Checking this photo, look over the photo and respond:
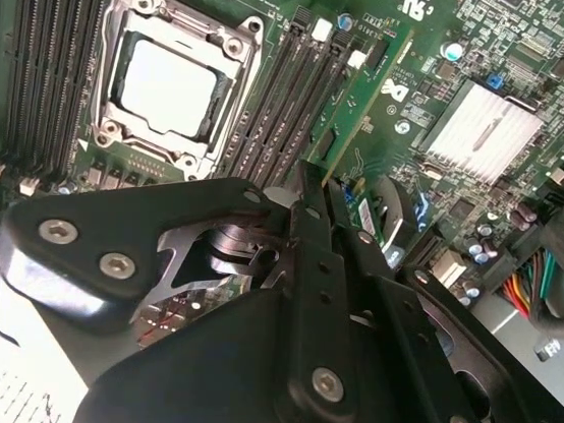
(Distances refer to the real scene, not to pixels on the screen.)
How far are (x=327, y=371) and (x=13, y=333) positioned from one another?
0.195ft

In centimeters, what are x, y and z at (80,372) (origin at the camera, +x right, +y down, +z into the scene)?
(-3.3, 2.6, 6.6)

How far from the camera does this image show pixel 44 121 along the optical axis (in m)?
0.23

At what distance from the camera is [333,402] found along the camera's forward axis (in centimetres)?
6.3

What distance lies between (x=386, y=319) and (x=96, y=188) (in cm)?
21.6

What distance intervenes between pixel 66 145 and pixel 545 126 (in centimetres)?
27.0

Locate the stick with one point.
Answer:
(353,111)

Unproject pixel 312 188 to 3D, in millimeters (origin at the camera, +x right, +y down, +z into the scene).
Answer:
(11, -8, 149)

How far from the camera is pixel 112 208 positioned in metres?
0.09

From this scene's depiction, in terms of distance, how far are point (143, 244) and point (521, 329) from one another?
0.24 meters

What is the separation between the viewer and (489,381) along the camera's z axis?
96 mm

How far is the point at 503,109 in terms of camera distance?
0.20m

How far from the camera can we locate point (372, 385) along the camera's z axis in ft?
0.26

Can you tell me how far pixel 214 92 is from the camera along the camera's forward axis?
210mm

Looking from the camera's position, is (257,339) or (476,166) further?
(476,166)

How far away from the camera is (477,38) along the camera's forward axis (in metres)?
0.19

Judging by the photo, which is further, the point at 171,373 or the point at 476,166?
the point at 476,166

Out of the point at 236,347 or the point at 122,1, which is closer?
the point at 236,347
